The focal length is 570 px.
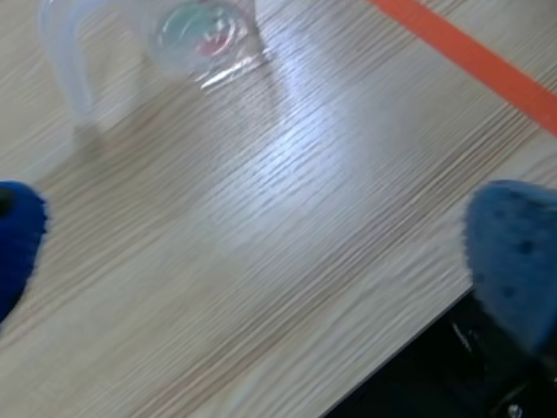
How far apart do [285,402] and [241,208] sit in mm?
101

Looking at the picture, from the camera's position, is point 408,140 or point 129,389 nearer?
point 129,389

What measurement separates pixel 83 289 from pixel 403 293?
163mm

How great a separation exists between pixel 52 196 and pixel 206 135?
0.318 feet

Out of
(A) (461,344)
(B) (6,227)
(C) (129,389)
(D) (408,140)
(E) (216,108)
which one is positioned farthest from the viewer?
(A) (461,344)

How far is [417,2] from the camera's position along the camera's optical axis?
0.352 m

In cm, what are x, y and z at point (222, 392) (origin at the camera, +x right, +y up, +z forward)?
(-2.7, -8.6, 27.0)

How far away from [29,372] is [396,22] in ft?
0.937

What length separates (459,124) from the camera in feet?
1.036

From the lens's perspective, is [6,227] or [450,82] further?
[450,82]

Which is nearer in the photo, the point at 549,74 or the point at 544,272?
the point at 544,272

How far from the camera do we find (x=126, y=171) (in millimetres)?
324

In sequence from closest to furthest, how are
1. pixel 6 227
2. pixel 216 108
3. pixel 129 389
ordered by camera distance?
pixel 6 227, pixel 129 389, pixel 216 108

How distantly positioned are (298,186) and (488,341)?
25.1 centimetres

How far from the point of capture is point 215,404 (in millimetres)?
268

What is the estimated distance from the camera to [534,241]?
9.9 cm

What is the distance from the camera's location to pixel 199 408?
0.878ft

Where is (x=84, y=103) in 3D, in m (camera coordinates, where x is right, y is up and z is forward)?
(-0.117, 0.064, 0.332)

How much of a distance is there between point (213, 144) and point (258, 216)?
5.3 centimetres

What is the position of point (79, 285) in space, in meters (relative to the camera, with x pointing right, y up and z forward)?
(-0.107, -0.041, 0.297)

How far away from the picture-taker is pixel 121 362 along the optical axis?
0.916 ft

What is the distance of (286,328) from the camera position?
280 mm

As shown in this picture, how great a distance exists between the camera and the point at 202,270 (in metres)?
0.295
